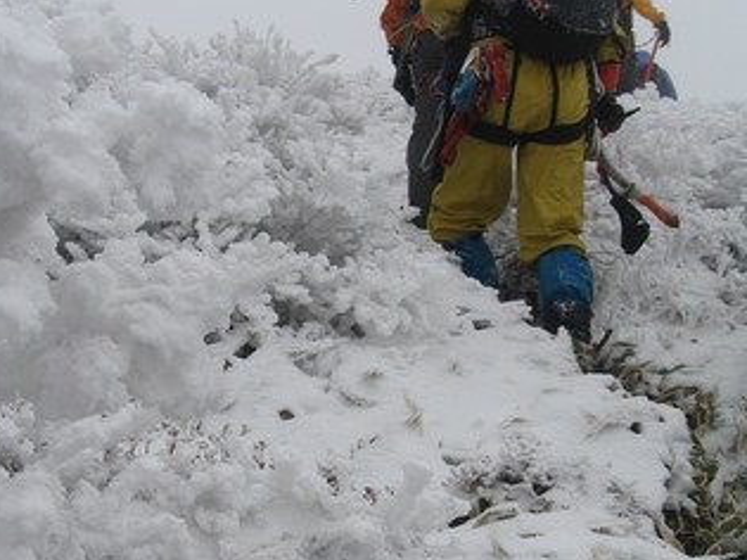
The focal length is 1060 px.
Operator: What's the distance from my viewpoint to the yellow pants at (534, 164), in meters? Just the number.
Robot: 3.576
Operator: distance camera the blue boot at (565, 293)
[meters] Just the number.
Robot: 3.530
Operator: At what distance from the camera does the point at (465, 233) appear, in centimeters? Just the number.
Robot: 388.5
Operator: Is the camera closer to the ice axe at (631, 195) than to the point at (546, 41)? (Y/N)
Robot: N
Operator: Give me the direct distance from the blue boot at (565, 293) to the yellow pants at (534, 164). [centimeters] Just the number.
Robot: 45.0
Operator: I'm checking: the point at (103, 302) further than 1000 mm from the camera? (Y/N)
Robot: Y
